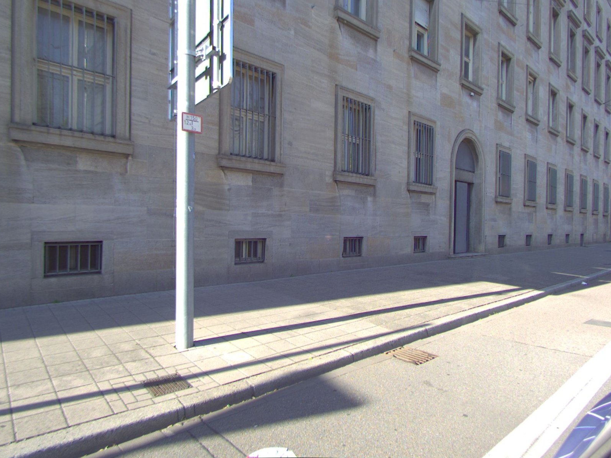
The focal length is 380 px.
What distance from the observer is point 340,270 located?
9824mm

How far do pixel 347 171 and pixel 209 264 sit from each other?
4.41 meters

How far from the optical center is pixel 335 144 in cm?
981

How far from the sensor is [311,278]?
28.1 feet

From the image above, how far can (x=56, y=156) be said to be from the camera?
18.8 feet

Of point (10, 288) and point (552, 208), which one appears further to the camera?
point (552, 208)

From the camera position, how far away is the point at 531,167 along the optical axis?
743 inches

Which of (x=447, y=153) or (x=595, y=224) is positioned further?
(x=595, y=224)

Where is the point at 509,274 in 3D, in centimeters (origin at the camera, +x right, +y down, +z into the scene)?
(557, 119, 1055)

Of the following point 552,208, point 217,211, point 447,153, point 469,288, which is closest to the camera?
point 217,211

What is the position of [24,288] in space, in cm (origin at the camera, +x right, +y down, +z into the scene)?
(-413, 85, 547)

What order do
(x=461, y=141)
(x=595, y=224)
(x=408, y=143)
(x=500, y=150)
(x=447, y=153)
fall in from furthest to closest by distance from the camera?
(x=595, y=224), (x=500, y=150), (x=461, y=141), (x=447, y=153), (x=408, y=143)

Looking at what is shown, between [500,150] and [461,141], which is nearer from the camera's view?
[461,141]

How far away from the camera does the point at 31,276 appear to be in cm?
556

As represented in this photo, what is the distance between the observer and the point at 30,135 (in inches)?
213

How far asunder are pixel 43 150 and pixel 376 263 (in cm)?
830

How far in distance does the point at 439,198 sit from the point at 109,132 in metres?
10.6

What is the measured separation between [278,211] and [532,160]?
627 inches

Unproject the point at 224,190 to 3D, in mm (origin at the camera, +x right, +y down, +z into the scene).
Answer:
(-1651, -755, 7680)

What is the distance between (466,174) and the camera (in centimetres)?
1508

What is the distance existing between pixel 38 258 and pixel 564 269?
45.8 feet

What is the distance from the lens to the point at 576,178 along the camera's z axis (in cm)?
2380

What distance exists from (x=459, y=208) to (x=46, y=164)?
13425mm
